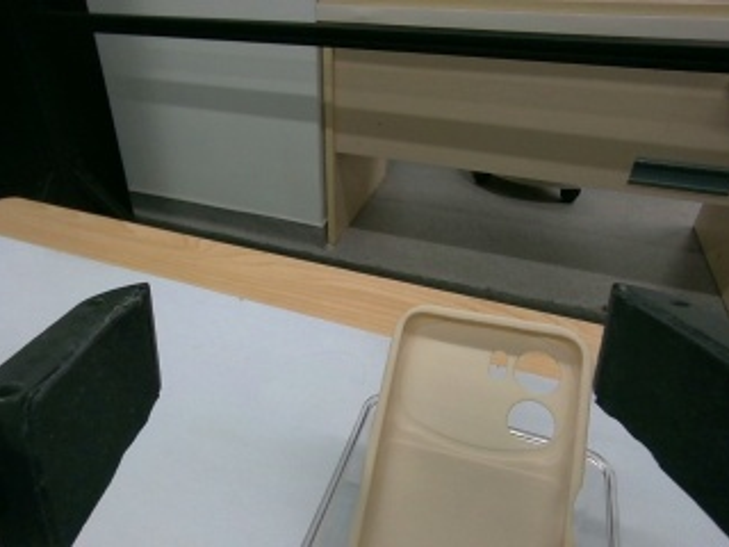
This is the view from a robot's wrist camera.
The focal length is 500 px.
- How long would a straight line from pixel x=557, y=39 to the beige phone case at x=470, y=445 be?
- The distance is about 33 inches.
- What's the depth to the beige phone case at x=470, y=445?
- 8 inches, roughly.
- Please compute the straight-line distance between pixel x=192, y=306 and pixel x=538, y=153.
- About 44 inches apart.
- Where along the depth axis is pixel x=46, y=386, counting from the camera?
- Somewhere near 2 inches.
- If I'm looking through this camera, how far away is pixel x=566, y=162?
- Maybe 50 inches.
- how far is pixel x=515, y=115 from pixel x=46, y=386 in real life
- My estimate is 52 inches.
